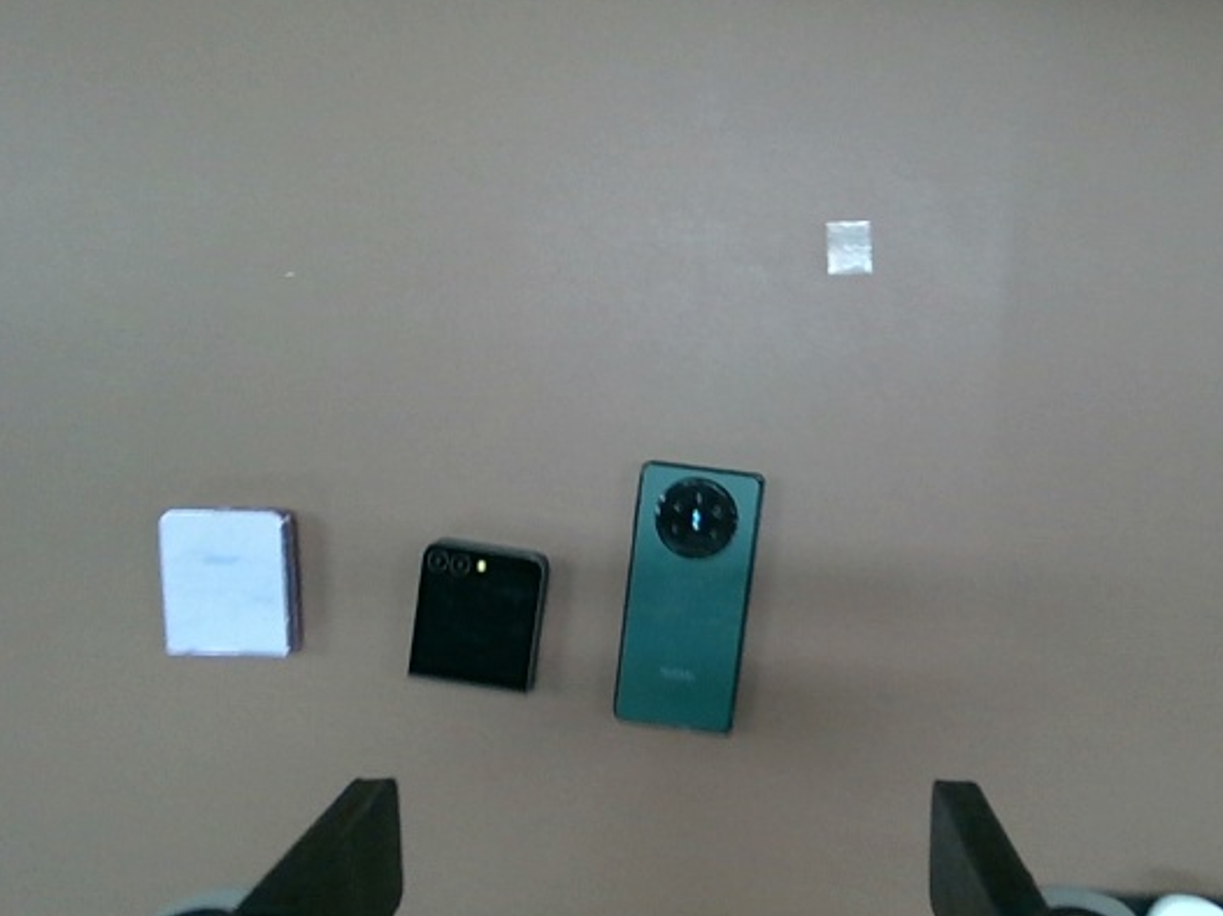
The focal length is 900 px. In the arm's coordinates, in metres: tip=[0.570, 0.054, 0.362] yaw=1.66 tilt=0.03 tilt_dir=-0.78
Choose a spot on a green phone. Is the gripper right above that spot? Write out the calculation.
Green phone: at (698, 514)
Spot straight below the gripper: (721, 501)
Error right in the image ≈ -0.014 m
Error up in the image ≈ -0.007 m
Image right, in the arm's axes = (cos(yaw), sin(yaw)) = (cos(1.66), sin(1.66)) = (-0.089, 0.996)
Image up, in the arm's axes = (-sin(yaw), cos(yaw)) = (-0.996, -0.089)
Move = error right × image right + error up × image up = -0.014 × (-0.089, 0.996) + (-0.007) × (-0.996, -0.089) = (0.008, -0.013) m
Target = tip + move = (0.570, 0.054) + (0.008, -0.013) = (0.578, 0.041) m
Length of the move = √(0.008² + (-0.013)²) = 0.015 m
Lined up (within 0.02 m)? 0.015 < 0.02, so yes
